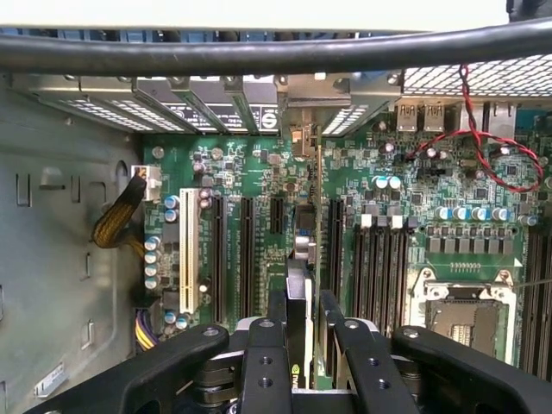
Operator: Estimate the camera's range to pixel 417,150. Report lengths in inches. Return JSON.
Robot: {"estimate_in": 8.2}
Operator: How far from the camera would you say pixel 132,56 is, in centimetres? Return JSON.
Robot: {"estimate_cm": 8.1}
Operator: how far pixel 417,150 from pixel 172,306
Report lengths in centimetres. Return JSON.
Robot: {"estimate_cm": 19.4}
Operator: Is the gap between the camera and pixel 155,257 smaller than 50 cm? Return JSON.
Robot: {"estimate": true}
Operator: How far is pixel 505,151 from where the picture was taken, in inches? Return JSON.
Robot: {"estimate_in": 8.8}
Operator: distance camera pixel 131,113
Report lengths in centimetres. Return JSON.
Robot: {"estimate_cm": 16.8}
